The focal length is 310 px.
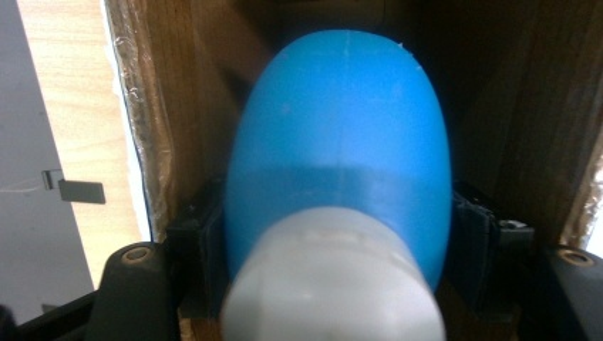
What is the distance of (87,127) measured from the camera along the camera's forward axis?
27.0cm

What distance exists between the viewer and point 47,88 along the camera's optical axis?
265 mm

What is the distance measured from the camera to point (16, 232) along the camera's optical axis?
1.00 metres

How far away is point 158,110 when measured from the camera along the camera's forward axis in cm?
7.3

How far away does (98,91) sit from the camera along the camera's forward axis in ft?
0.84

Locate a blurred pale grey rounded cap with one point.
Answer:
(330,283)

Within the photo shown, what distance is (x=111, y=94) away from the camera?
0.841 ft

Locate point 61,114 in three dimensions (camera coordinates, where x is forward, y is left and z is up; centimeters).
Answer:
(27.0, 21.2, 5.0)

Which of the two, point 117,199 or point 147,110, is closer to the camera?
point 147,110

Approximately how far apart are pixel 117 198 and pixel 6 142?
0.87 m

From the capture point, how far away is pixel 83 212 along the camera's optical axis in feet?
0.99

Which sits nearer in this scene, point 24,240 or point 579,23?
point 579,23

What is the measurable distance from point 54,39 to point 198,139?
262mm

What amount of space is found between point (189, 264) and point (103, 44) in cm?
25.1

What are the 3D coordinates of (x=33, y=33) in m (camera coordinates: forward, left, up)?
(0.250, 0.219, 0.112)

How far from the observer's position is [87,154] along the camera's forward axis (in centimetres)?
27.9

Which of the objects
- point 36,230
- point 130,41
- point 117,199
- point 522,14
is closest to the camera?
point 130,41
